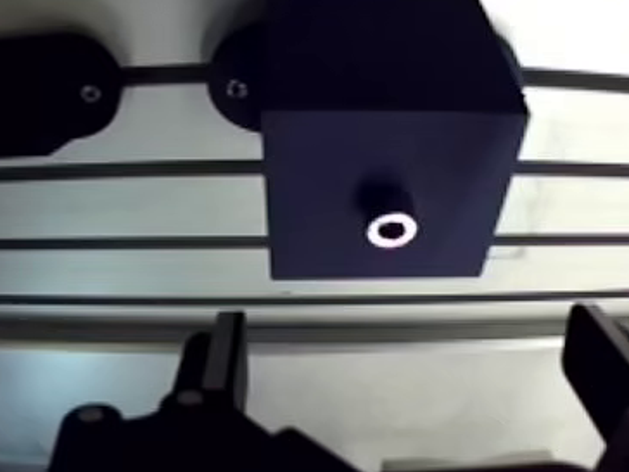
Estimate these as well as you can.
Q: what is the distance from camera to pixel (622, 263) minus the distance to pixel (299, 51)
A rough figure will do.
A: 6 in
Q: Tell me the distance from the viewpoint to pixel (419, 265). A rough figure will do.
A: 9 in
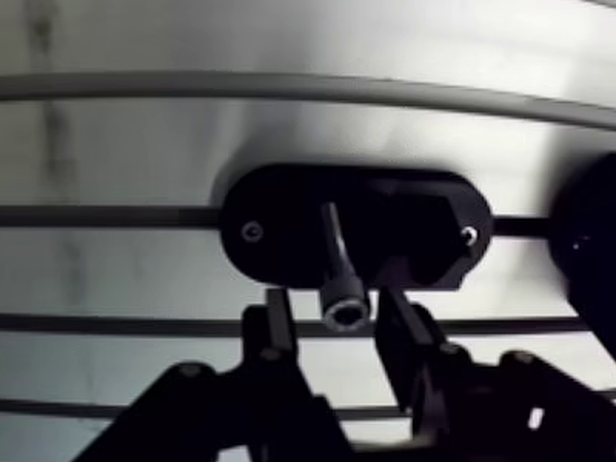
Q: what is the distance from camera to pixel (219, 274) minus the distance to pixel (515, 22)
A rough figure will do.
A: 1 in
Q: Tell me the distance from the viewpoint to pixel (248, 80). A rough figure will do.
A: 8 in
